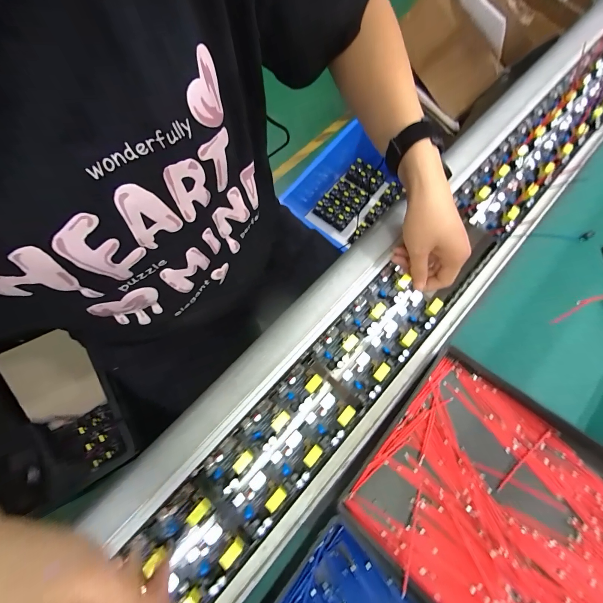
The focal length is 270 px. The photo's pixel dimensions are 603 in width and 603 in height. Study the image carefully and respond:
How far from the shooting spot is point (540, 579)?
218 mm

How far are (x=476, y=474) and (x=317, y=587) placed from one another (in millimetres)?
169

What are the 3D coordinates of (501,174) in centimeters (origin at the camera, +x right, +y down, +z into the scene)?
(27.8, -17.7, 38.1)

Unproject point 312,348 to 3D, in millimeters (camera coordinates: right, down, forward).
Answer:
(13, 54, 318)

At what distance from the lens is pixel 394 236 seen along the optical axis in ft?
1.158

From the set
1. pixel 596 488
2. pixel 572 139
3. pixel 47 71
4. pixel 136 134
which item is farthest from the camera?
pixel 572 139

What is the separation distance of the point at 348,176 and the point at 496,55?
2.005 ft

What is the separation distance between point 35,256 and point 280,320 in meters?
0.215

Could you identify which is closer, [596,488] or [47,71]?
[47,71]

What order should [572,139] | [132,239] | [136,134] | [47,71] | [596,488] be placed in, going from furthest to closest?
[572,139] > [596,488] > [132,239] > [136,134] > [47,71]

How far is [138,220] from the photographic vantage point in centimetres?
20.9

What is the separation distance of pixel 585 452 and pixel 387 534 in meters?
0.193

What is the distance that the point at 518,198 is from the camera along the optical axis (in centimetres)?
38.5

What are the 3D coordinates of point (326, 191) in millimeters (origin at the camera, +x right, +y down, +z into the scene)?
(102, -458, 1138)

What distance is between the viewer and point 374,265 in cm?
34.5

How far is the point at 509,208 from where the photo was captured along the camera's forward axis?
37.8 centimetres

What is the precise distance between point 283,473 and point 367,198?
1058 mm

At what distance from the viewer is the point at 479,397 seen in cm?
28.1

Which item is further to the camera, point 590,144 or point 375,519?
point 590,144

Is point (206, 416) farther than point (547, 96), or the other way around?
point (547, 96)

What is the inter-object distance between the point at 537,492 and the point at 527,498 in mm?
11

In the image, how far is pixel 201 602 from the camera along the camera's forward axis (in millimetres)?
238

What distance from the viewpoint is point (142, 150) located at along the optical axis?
189 mm
